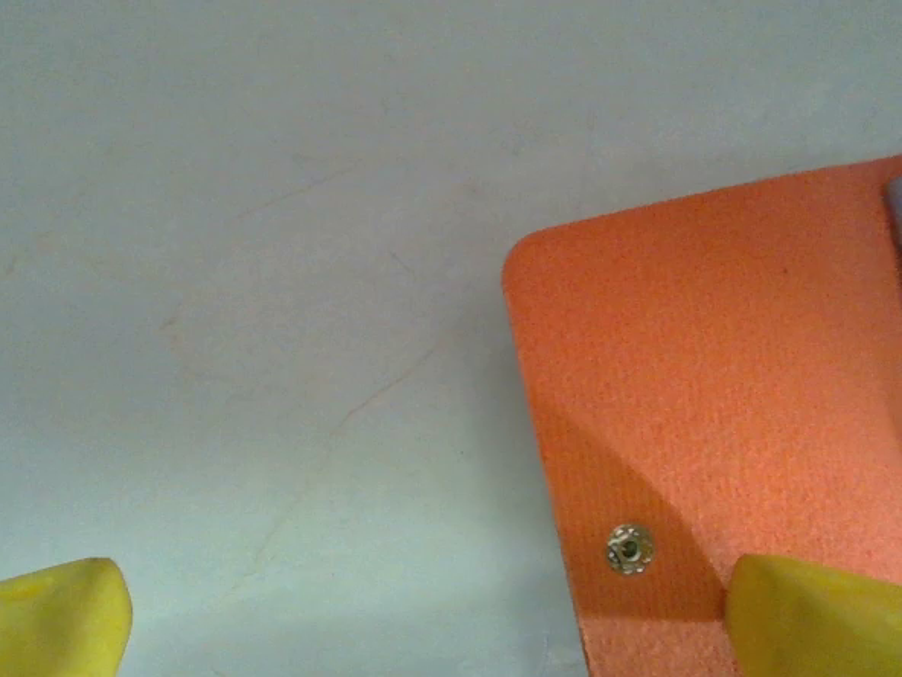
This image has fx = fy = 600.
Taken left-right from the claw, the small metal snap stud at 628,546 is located 3.3 cm right.
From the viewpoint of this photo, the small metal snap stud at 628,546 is 9.5 cm away.
